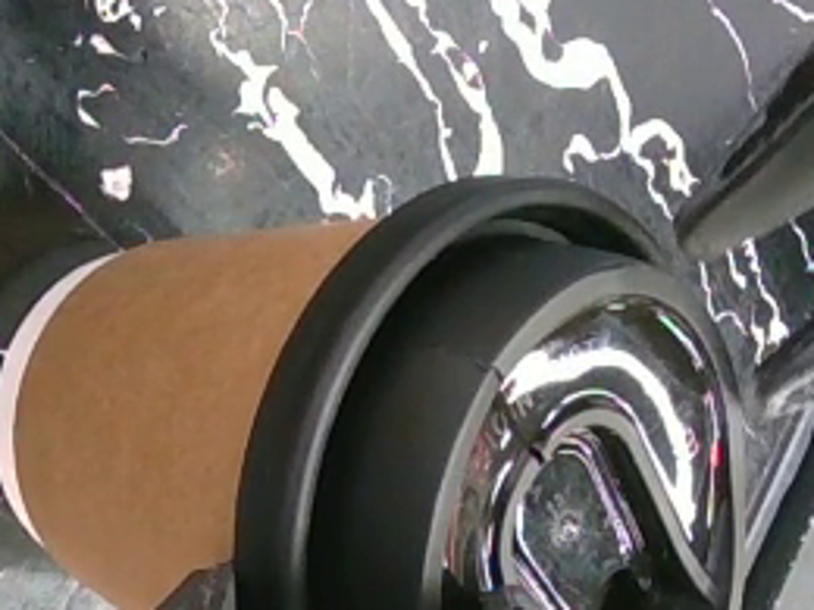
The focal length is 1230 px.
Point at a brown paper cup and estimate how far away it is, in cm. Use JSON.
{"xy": [133, 380], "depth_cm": 17.1}
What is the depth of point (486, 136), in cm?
28.5
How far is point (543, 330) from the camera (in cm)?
14.1
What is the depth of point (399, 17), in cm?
25.8
